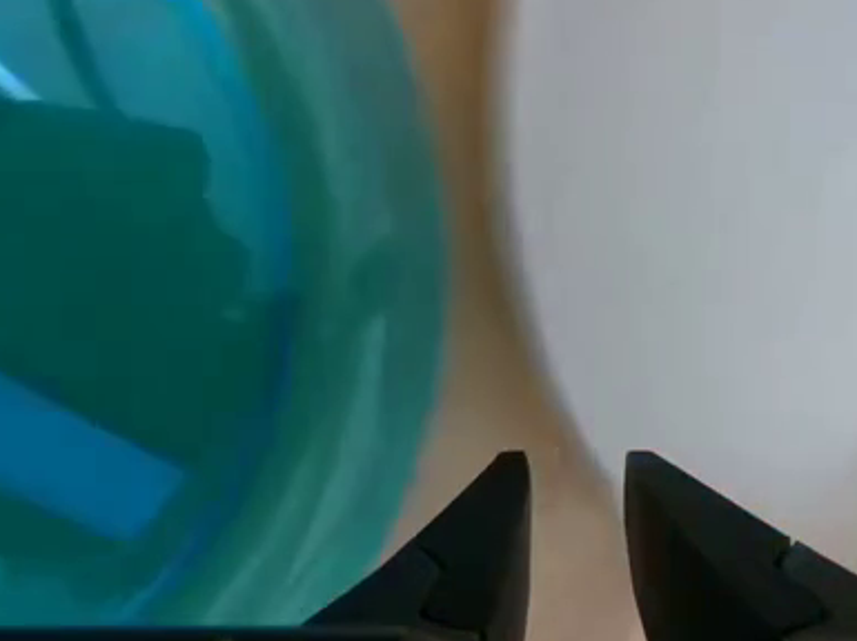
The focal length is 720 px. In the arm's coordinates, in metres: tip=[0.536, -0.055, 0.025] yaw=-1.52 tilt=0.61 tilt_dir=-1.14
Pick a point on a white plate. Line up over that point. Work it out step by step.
White plate: pixel (813, 119)
Going straight down, the gripper lands at: (502, 439)
Error right in the image: about 0.076 m
Error up in the image: about 0.062 m
Image right, in the arm's axes = (cos(yaw), sin(yaw)) = (cos(-1.52), sin(-1.52)) = (0.051, -0.999)
Image up, in the arm's axes = (-sin(yaw), cos(yaw)) = (0.999, 0.051)
Move = error right * image right + error up * image up = 0.076 * (0.051, -0.999) + 0.062 * (0.999, 0.051) = (0.066, -0.073) m
Target = tip + move = (0.536, -0.055) + (0.066, -0.073) = (0.602, -0.128) m
Length of the move = sqrt(0.066^2 + (-0.073)^2) = 0.098 m
Already lined up (within 0.02 m)? 0.098 >= 0.02, so no
